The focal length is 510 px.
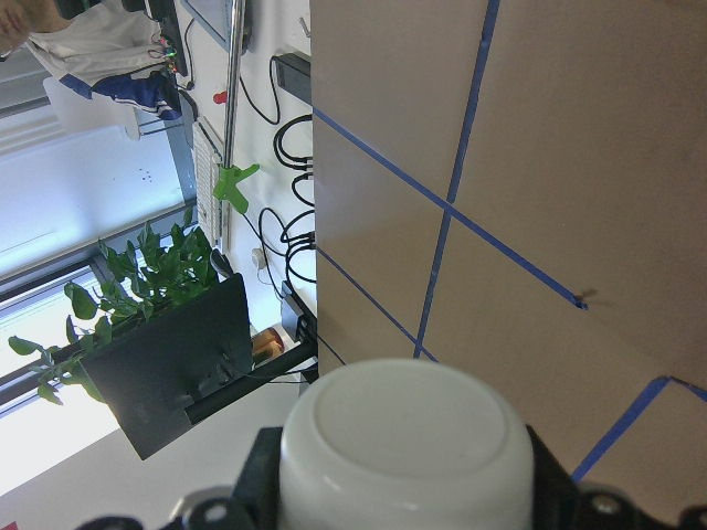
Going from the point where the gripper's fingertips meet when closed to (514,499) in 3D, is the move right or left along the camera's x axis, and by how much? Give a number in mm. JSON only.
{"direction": "right", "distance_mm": 21}

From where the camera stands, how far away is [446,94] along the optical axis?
456 mm

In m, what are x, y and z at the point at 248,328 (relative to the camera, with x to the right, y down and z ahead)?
(-0.236, 0.139, 1.125)

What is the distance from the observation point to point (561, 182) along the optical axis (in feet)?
1.315

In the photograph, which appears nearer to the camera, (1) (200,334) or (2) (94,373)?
(2) (94,373)

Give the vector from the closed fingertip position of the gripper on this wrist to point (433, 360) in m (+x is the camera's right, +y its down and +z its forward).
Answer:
(0.091, 0.068, 0.518)

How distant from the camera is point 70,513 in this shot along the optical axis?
86.52 inches

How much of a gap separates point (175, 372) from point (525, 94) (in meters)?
0.895

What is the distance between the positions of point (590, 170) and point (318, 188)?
1.363 ft

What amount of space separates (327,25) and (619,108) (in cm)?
32.8

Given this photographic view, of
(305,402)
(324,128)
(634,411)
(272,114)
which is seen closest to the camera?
(305,402)

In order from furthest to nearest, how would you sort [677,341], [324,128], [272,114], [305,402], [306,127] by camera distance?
[272,114] > [306,127] > [324,128] > [677,341] > [305,402]

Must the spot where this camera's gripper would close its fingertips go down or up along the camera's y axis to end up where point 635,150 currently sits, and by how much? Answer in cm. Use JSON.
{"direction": "up", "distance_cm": 13.4}

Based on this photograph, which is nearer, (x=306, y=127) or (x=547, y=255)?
(x=547, y=255)

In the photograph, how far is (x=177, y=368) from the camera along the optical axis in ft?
3.423

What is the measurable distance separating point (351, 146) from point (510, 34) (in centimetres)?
26.2

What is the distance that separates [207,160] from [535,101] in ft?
3.104

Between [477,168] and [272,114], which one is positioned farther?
[272,114]

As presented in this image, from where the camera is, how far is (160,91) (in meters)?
1.520

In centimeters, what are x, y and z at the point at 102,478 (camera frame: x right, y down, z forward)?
(-113.3, 95.5, 228.8)

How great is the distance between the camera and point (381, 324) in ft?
2.471

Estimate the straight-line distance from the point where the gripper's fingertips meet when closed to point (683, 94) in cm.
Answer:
28.4

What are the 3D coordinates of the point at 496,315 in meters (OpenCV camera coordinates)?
(0.146, 0.052, 0.535)

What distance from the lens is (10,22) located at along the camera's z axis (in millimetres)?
1232

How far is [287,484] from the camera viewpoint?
0.112 metres

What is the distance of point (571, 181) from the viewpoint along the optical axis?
39.3 cm

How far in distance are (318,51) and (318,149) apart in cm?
13.2
